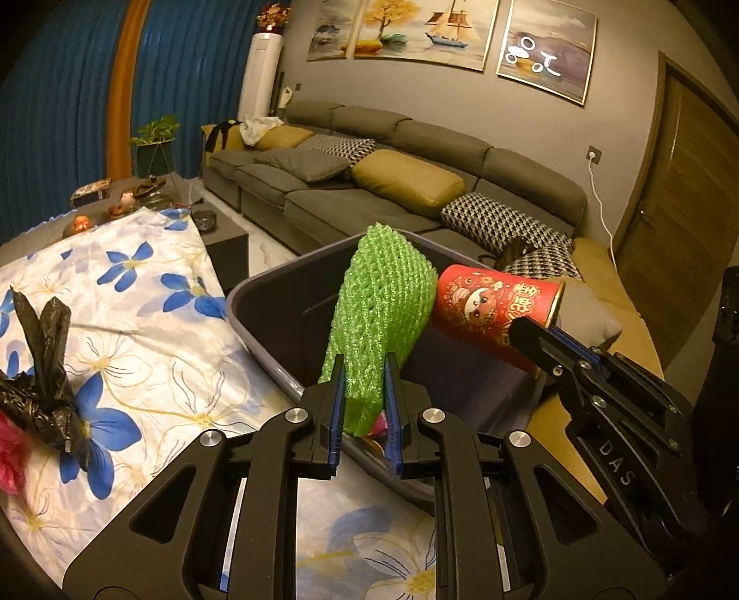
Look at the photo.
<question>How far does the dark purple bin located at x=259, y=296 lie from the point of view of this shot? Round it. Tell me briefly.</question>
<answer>About 23 centimetres from the camera.</answer>
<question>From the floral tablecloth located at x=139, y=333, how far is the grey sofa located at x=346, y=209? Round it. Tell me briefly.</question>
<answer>Around 117 centimetres.</answer>
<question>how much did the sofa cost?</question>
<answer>can't tell from the photo</answer>
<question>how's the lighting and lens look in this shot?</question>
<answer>Dim, warm indoor light with strong wide-angle distortion and dark corners.</answer>
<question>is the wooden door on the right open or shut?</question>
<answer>looks shut</answer>
